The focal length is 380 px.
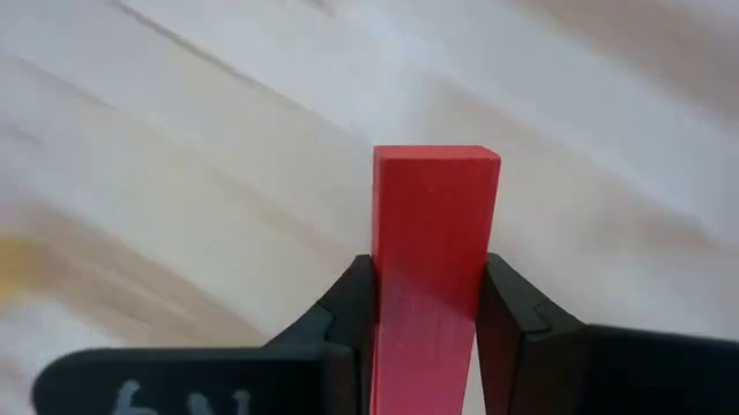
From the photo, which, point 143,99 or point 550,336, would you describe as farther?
point 143,99

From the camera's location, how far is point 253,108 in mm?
168

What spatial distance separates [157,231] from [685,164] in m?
0.238

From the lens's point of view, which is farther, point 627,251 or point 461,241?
point 627,251

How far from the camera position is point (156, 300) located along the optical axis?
171 millimetres

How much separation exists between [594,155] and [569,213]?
0.092 ft

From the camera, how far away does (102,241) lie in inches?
6.70

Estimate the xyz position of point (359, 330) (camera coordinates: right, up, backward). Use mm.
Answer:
(-2, -22, -68)

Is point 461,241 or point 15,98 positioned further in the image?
point 15,98

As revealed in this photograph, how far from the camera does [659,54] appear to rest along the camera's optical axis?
0.539 feet

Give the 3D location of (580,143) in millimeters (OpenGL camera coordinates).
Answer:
(92, 29, -166)

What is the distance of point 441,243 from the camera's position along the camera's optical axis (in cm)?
9.0

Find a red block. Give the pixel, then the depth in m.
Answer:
(435, 248), 0.091 m

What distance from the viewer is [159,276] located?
0.170 meters

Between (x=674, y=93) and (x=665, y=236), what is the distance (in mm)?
64

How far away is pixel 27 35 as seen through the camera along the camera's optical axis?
6.63 inches

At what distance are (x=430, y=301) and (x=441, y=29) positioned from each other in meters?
0.126

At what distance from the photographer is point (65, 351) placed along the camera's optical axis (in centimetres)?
17.2
